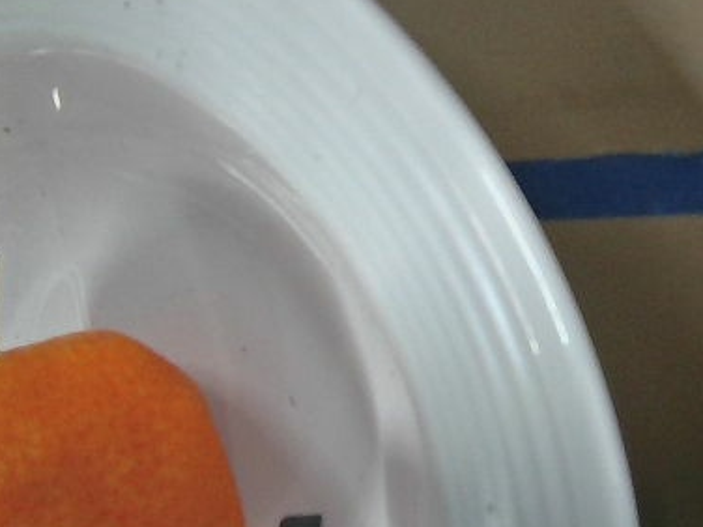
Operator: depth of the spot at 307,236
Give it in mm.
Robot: 140 millimetres
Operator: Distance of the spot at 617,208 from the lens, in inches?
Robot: 5.1 inches
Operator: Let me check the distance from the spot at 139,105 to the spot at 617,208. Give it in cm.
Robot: 8.2 centimetres
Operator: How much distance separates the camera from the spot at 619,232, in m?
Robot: 0.129 metres
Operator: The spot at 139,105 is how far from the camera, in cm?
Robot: 15.1 centimetres
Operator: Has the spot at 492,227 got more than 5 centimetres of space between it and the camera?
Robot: Yes
